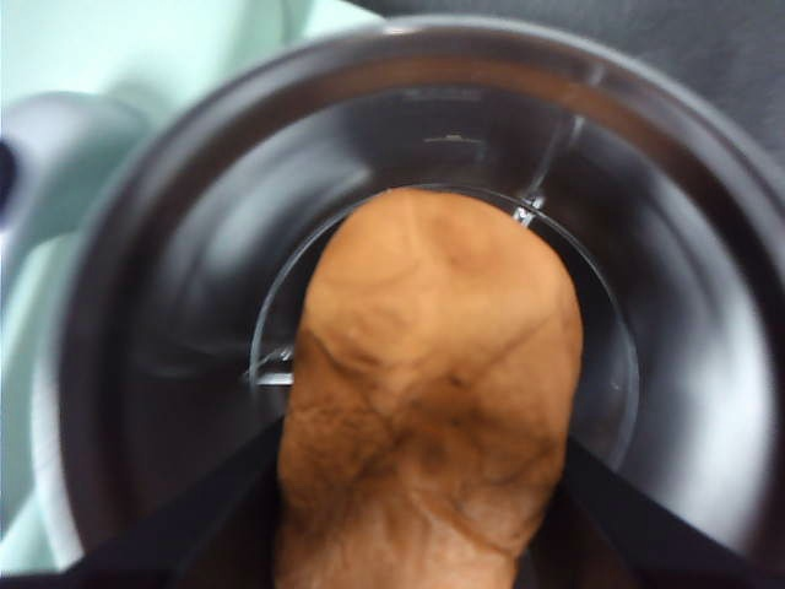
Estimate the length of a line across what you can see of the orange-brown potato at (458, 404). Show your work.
Real span ≈ 4.1 cm
Edges: (294, 380), (569, 421)
Span in the image = √((569 − 294)² + (421 − 380)²) = 278 px
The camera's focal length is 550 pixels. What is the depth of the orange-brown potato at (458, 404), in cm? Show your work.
Distance = focal length × real span / span in the image = 550 × 4.1 / 278 = 8.1 cm
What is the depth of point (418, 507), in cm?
7.4
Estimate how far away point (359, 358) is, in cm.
7.9
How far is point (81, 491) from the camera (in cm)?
11.0
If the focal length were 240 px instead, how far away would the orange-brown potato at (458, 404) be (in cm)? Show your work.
Distance = focal length × real span / span in the image = 240 × 4.1 / 278 = 3.5 cm
